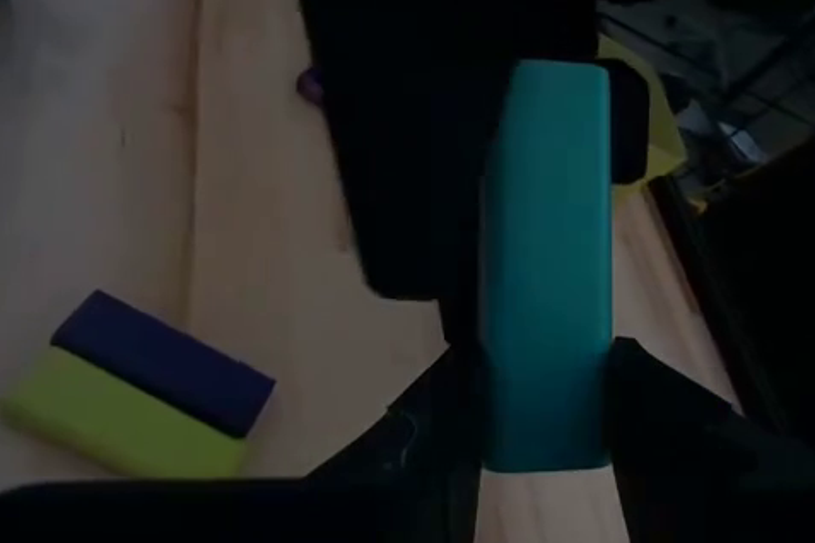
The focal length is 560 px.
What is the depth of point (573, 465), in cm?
9.6
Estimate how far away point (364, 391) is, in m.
0.261
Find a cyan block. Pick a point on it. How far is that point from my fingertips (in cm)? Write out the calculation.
Where the fingertips would meet: at (543, 363), depth: about 10.9 cm
Cyan block: at (540, 265), depth: about 9.9 cm
Forward = object depth - fingertip depth = 9.9 - 10.9 = -1.0 cm
Right of the fingertips: about -0.2 cm
Down from the fingertips: about -1.9 cm
Straight-line distance = sqrt(forward^2 + right^2 + down^2) = sqrt((-1.0)^2 + (-0.2)^2 + (-1.9)^2) = 2.2 cm
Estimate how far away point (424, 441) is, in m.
0.065
